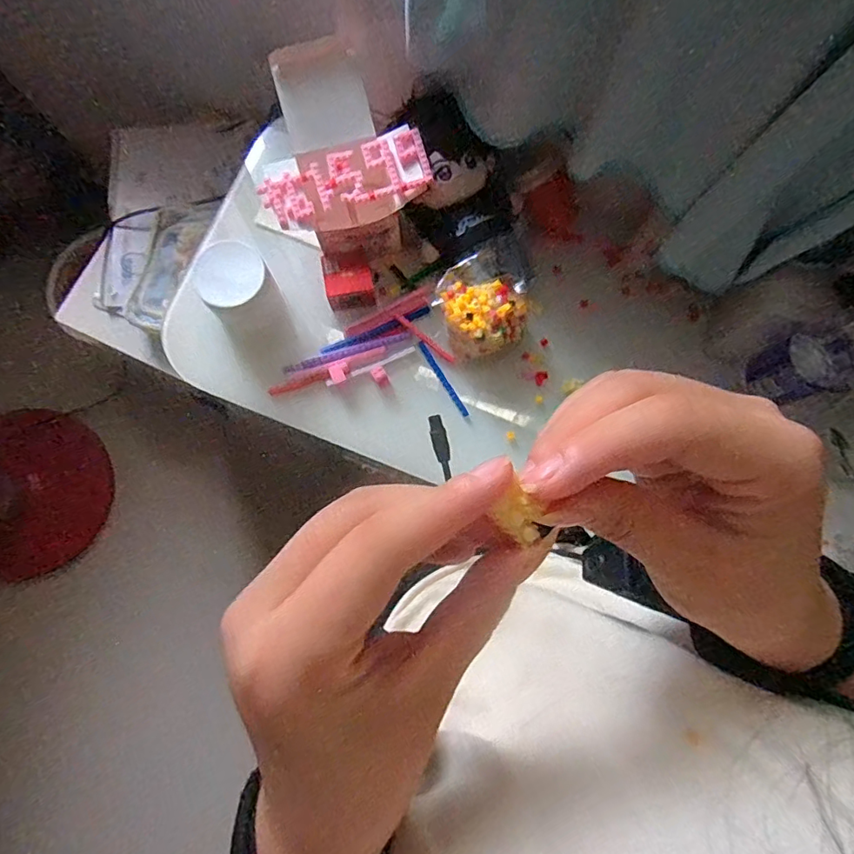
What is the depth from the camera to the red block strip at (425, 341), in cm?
60.6
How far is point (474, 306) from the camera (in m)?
0.55
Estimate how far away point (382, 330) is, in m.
0.60
